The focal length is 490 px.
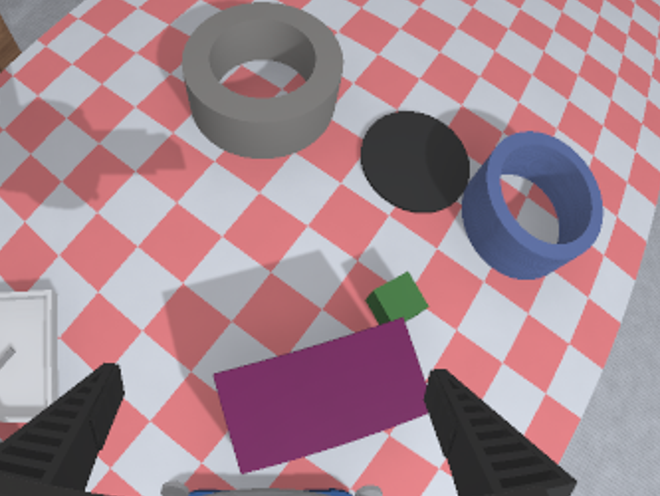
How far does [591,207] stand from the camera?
31.9 centimetres

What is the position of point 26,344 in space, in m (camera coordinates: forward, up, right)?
(0.280, -0.069, -0.200)

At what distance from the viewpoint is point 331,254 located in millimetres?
333

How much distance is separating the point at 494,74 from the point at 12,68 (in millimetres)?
437

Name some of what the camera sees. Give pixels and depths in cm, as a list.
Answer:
- coaster (415,161): 36.1 cm
- block (322,395): 24.2 cm
- cube (397,300): 30.1 cm

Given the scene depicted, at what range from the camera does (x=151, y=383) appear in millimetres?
289

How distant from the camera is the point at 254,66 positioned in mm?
379

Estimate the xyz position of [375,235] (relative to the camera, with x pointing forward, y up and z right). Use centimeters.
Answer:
(34.2, 0.9, 3.2)

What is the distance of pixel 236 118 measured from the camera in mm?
305

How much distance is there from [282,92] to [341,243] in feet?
0.434

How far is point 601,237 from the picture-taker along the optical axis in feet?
1.205

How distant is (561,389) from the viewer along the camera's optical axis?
0.321 metres

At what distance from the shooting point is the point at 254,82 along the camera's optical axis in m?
0.373

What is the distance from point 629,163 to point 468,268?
8.27 inches
